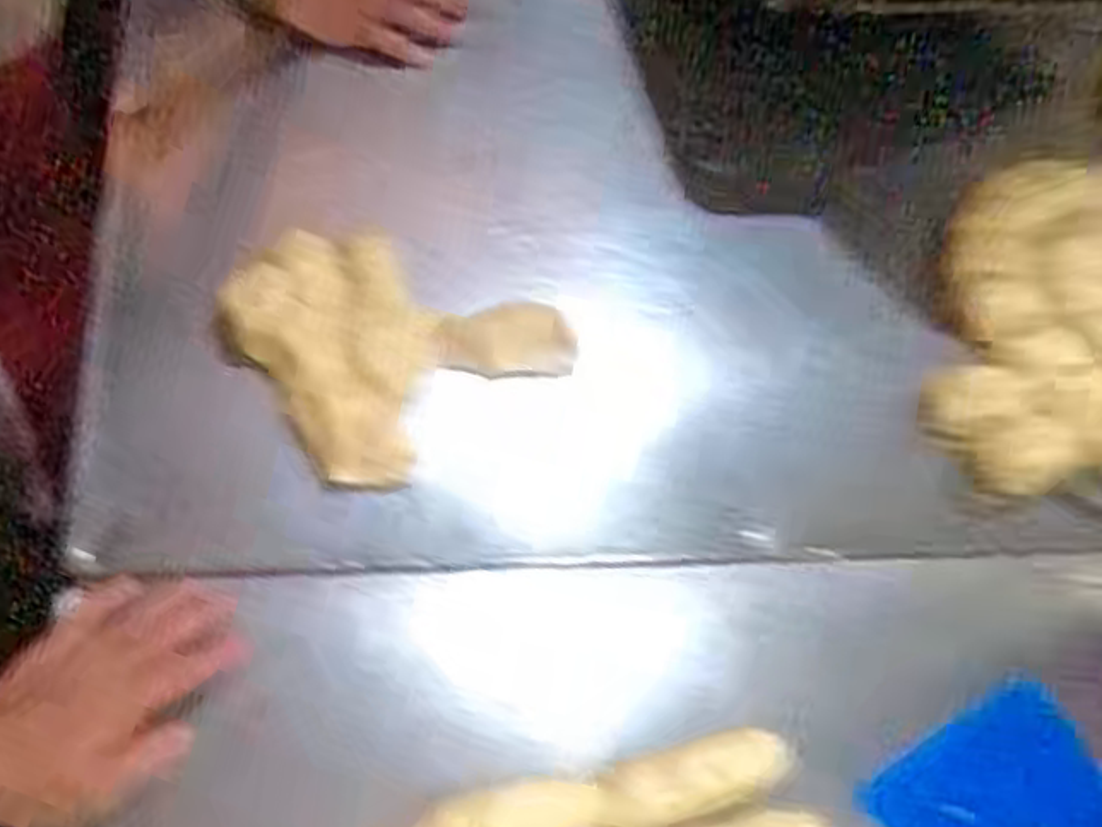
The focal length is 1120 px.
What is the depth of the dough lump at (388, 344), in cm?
73.3
